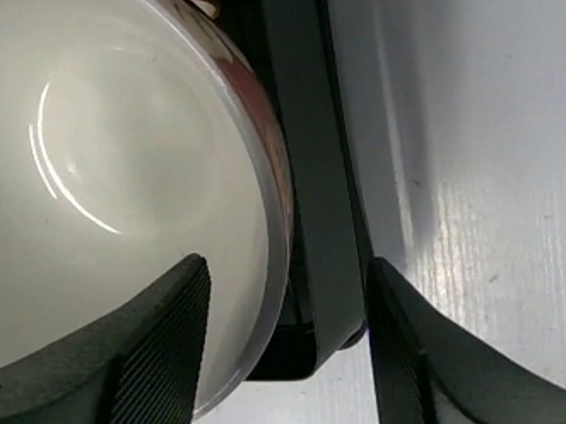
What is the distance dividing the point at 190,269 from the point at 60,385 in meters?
0.057

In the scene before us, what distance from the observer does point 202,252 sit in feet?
0.606

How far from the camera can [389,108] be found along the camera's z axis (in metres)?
0.326

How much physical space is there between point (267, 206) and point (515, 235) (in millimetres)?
216

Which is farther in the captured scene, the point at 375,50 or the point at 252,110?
the point at 375,50

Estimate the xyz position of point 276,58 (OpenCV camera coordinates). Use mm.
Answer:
(-2, -53, 230)

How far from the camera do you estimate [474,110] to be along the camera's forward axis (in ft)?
1.017

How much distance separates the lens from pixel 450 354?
90 millimetres

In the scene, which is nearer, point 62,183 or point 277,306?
point 277,306

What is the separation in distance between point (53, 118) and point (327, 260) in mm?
116

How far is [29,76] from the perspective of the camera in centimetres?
17.7

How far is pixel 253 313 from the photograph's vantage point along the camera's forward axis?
14.2 centimetres

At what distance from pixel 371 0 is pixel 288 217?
0.708 ft

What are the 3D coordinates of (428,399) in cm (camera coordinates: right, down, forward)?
(1.7, 2.2, 7.7)

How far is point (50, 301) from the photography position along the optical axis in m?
0.185

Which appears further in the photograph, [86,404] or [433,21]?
[433,21]

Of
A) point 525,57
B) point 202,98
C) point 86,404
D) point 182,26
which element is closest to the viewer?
point 86,404

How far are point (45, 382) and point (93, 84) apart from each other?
116mm

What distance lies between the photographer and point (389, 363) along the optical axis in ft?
0.352

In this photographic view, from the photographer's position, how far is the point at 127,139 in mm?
186

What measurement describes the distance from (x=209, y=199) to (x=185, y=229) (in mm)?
12

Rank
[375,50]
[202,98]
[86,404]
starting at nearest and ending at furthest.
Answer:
[86,404] → [202,98] → [375,50]

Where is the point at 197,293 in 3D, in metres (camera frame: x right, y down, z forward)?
(-0.017, 0.016, 0.136)
